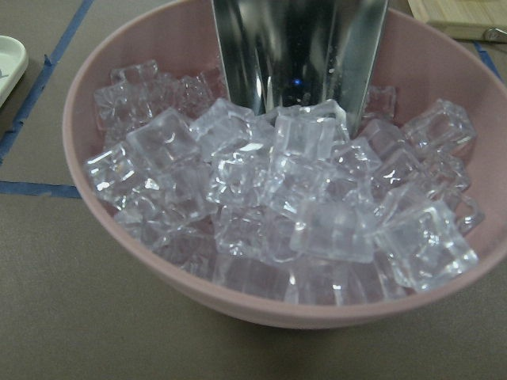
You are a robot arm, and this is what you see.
<question>Can I get the width of the ice at pixel <442, 128>? (Unit: centimeters) Tell me briefly.</question>
<answer>3.1 centimeters wide.</answer>
